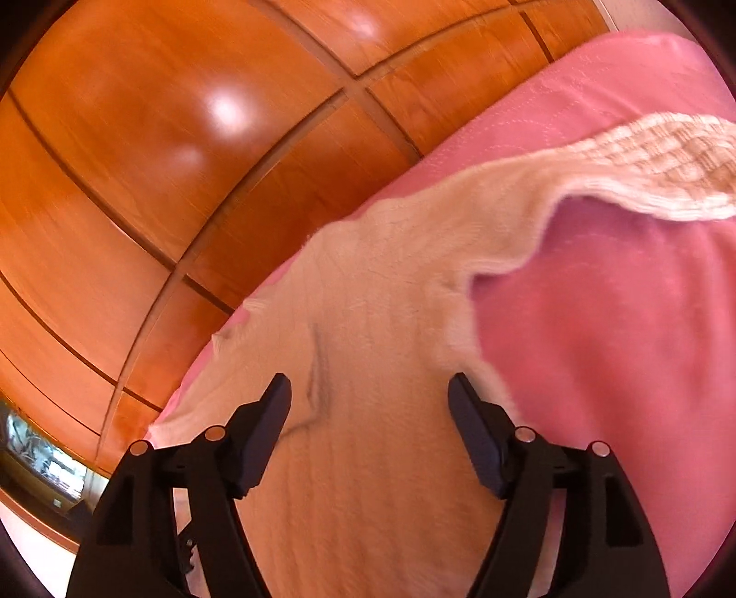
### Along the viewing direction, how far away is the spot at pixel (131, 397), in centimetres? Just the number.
48.5

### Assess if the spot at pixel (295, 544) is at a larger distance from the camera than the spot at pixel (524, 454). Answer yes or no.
yes

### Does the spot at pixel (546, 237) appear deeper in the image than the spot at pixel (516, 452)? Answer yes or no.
yes

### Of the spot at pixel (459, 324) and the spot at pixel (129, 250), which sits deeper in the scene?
spot at pixel (129, 250)

